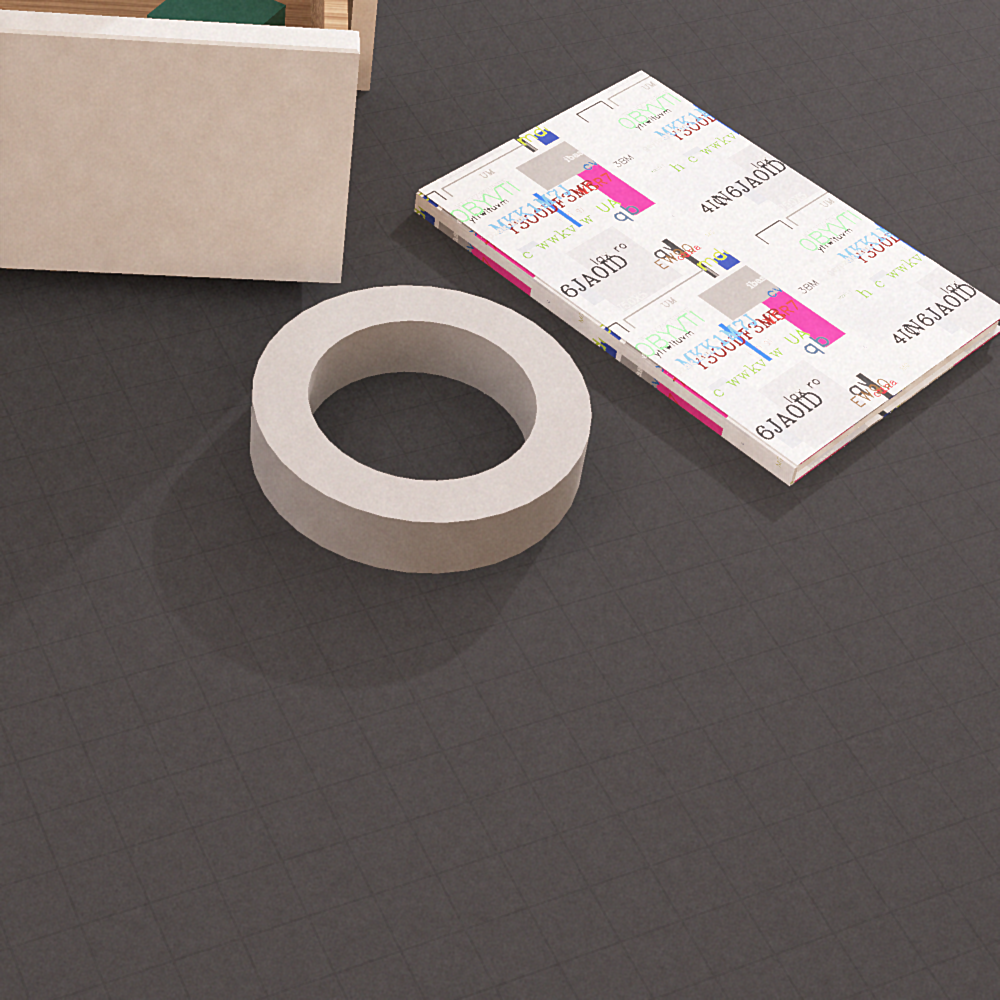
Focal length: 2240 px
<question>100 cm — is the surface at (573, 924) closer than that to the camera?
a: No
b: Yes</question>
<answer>b</answer>
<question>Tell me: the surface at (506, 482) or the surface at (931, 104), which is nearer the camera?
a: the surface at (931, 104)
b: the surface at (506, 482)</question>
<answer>b</answer>
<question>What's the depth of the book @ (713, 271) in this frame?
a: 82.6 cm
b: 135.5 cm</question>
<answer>a</answer>
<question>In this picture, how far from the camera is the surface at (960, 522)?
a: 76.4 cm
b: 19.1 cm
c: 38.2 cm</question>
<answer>a</answer>
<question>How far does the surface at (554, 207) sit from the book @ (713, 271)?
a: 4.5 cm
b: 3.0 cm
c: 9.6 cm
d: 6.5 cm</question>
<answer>d</answer>
